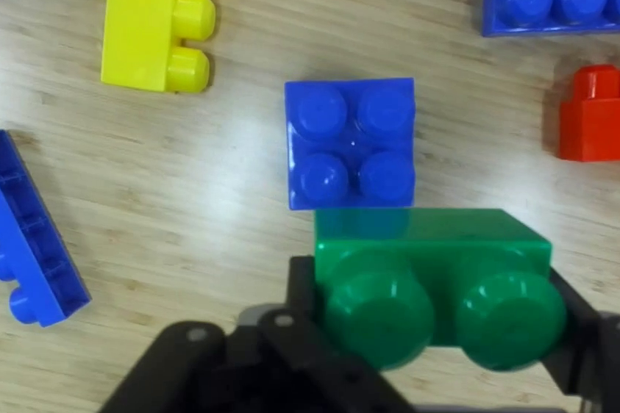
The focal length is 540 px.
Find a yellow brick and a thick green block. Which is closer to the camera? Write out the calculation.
Yellow brick: at (159, 14), depth ≈ 30.9 cm
Thick green block: at (433, 273), depth ≈ 14.3 cm
Comparison: 14.3 < 30.9
Answer: thick green block
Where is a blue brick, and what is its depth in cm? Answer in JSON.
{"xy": [587, 3], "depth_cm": 30.7}
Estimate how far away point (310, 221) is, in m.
0.37
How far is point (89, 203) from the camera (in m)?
0.36
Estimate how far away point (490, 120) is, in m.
0.36
